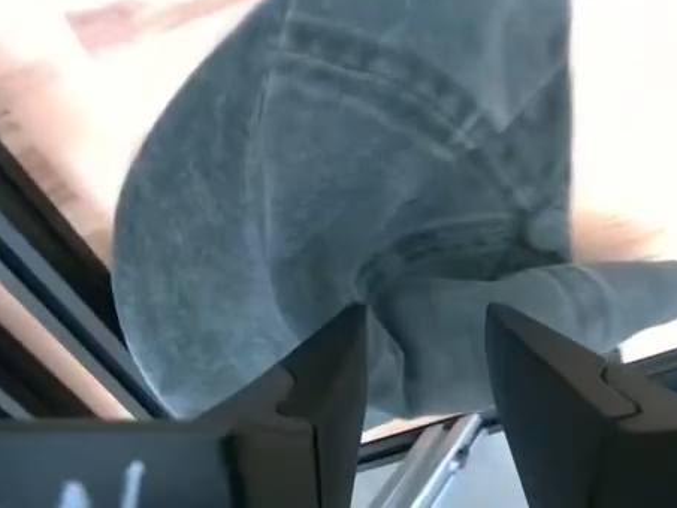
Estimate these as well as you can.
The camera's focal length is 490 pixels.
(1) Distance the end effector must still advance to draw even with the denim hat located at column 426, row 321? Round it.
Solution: 3 cm
